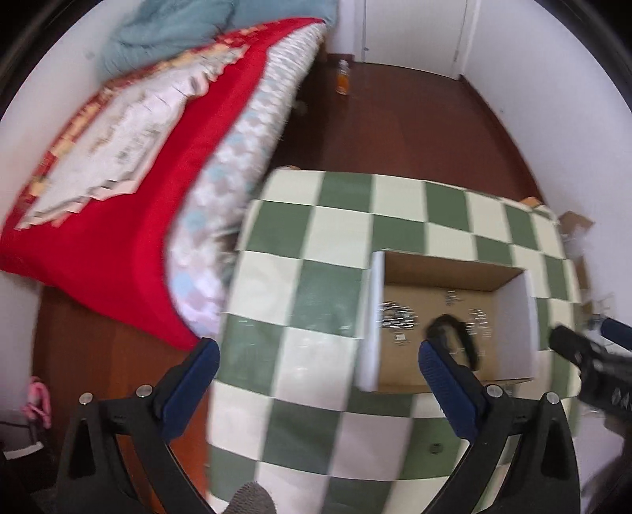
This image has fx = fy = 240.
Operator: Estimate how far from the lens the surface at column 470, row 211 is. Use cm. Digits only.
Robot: 30.4
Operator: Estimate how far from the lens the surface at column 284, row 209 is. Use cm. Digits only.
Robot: 31.6
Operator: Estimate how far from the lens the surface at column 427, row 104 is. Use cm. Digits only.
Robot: 116.2
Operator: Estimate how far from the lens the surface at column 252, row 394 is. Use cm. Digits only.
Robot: 22.7
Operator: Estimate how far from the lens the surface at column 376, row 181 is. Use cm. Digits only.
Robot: 32.9
